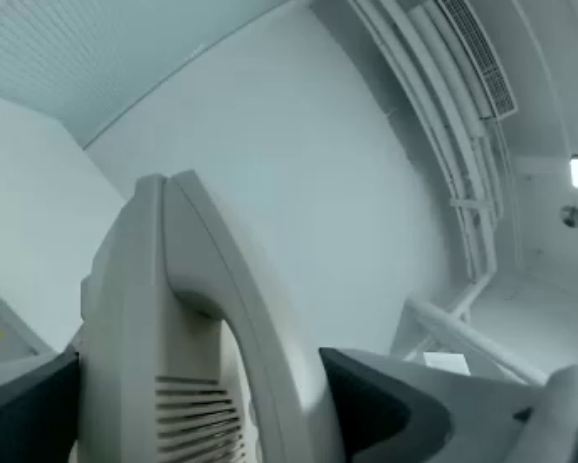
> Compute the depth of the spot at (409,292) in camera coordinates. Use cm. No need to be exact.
Depth: 260 cm.
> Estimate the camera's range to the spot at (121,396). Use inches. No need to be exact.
The camera is 2 in from the spot at (121,396).
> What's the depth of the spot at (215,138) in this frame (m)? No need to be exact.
Close to 1.43 m.
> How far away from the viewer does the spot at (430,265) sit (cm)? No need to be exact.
Looks like 267 cm.
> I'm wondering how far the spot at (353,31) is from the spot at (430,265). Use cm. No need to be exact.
It comes to 229 cm.
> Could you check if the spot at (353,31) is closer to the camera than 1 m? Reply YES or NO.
NO
